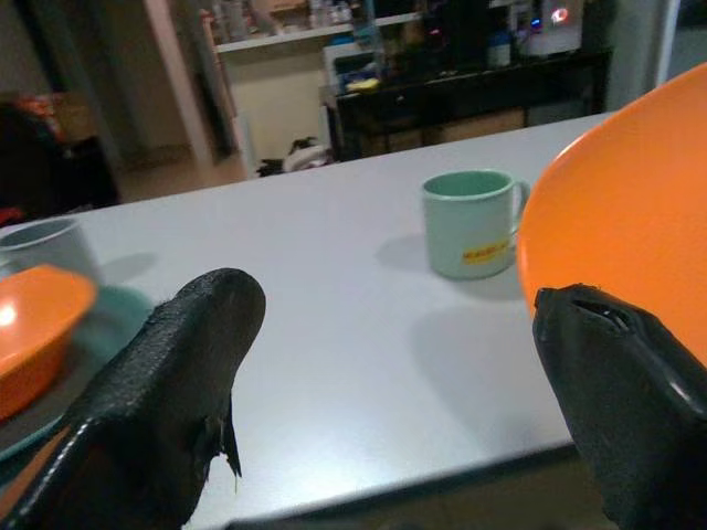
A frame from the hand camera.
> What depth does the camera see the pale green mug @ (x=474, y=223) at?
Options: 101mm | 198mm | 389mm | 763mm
389mm
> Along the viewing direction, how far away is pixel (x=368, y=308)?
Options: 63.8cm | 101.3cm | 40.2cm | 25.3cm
40.2cm
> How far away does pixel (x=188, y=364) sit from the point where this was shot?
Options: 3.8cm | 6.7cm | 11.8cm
6.7cm
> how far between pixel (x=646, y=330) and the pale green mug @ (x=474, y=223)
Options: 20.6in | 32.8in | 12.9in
12.9in
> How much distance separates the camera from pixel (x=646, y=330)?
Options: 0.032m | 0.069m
0.069m
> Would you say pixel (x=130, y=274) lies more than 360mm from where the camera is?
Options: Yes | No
Yes
